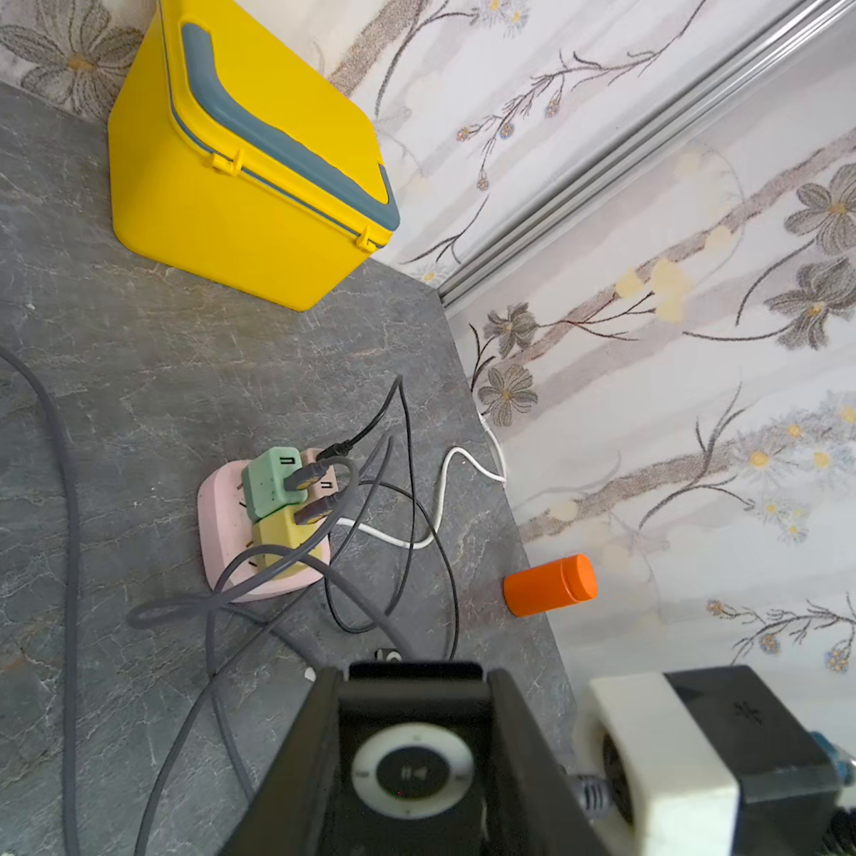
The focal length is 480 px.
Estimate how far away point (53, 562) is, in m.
0.285
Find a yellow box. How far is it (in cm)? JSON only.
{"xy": [250, 182], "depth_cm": 37.3}
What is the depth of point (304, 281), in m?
0.499
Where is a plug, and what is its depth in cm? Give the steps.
Pixel: (268, 494)
Endpoints: (262, 454), (284, 507)
Size in the image = √((284 - 262)² + (507 - 454)²) = 57 px
Actual size ≈ 4.1 cm
Distance from the camera = focal length · actual size / size in the image = 480 · 4.1 / 57 = 34.5 cm
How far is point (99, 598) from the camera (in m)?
0.296
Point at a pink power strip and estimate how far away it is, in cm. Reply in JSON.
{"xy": [225, 524], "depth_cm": 34.8}
